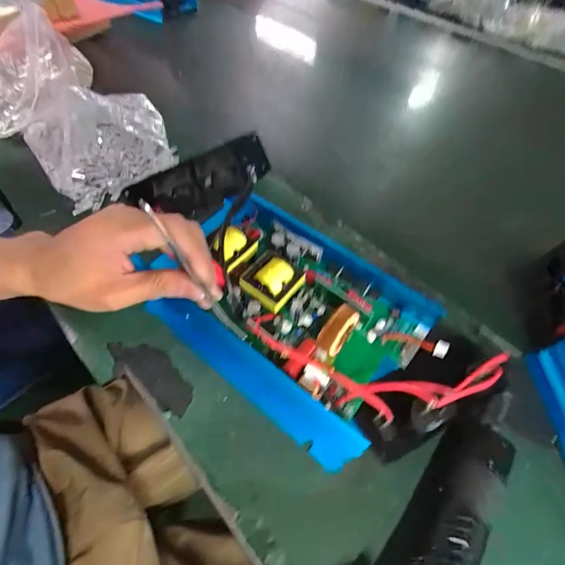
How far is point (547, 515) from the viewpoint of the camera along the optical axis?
22.5 centimetres

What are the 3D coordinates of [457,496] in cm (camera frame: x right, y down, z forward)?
(12.0, 14.7, 21.1)

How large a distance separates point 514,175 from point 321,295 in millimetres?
877

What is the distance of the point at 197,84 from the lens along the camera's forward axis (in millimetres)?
856

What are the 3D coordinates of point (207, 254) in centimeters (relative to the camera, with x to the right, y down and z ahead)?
(-5.4, -2.0, 22.2)

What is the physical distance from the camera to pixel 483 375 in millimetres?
210

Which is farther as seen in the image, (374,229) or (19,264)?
(374,229)

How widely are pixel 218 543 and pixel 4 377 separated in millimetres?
701

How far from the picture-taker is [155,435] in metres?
0.40

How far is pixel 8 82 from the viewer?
0.45 m

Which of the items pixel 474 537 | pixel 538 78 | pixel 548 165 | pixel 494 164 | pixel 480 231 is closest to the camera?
pixel 474 537

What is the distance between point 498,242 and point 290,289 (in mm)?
938

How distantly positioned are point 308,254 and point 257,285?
73 millimetres

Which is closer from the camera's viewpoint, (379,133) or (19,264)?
(19,264)

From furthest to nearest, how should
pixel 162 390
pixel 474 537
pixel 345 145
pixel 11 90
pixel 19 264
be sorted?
pixel 345 145, pixel 11 90, pixel 162 390, pixel 19 264, pixel 474 537

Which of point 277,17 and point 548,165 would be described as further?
point 277,17

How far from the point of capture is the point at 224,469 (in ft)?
0.79

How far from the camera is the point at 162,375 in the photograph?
0.917 ft

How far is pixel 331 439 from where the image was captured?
23.1 cm

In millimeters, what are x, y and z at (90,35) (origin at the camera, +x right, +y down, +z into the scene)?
(-381, -491, 612)

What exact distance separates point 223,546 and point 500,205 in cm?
104.0

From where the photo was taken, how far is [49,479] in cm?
32.3

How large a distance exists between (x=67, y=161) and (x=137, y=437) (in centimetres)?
37.5
